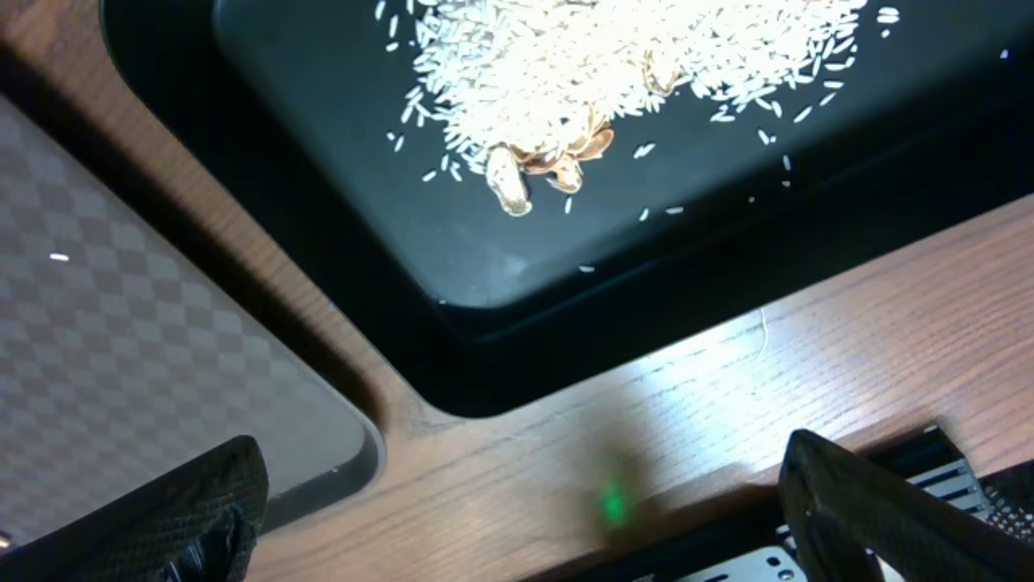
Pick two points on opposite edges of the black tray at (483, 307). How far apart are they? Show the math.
Real size: about 23.3 cm
Edge pixels: (246, 209), (992, 209)
Apparent size = 992 - 246 = 746 px
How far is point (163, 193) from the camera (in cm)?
20.8
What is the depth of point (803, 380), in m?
0.26
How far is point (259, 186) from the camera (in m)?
0.17
